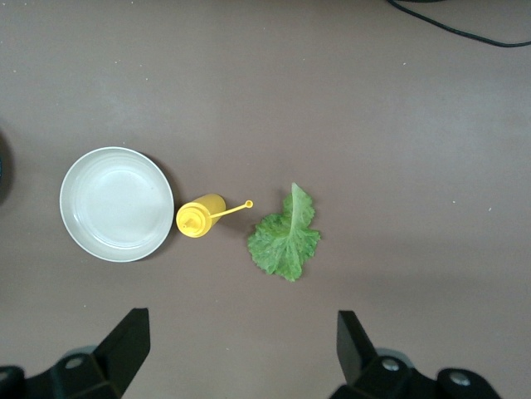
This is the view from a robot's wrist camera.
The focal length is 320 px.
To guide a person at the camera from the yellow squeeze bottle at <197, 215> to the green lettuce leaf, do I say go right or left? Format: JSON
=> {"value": "right"}
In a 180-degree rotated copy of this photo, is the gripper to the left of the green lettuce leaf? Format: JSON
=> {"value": "no"}
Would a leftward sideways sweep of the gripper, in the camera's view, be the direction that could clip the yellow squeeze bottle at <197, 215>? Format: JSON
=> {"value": "yes"}
